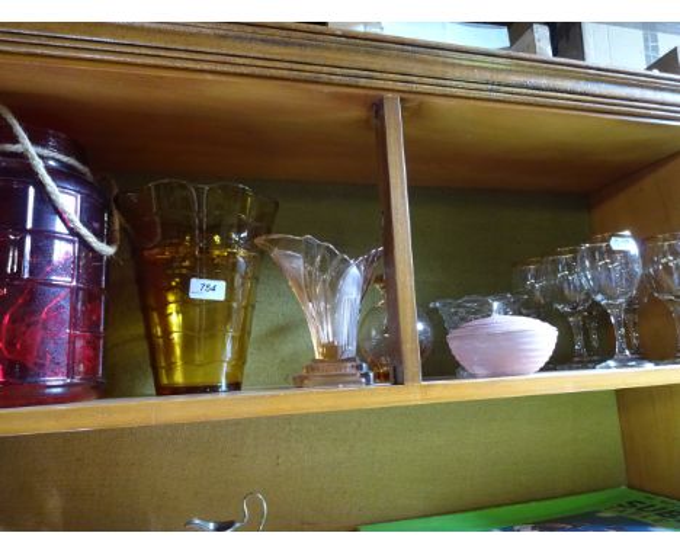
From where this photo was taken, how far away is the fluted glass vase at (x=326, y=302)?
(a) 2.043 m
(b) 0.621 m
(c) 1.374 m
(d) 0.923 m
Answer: d
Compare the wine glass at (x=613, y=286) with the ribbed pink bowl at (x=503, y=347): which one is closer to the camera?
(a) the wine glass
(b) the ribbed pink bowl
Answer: b
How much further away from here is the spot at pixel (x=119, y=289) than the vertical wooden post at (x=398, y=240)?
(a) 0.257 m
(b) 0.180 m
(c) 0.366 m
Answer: b
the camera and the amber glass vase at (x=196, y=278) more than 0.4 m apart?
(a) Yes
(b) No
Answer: a
